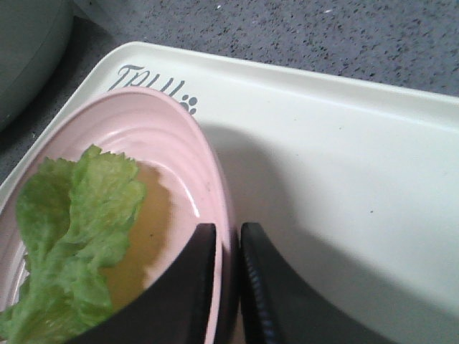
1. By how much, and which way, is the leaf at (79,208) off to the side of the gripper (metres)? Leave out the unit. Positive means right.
-0.076
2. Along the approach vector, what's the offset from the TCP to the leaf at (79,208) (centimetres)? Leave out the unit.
6.2
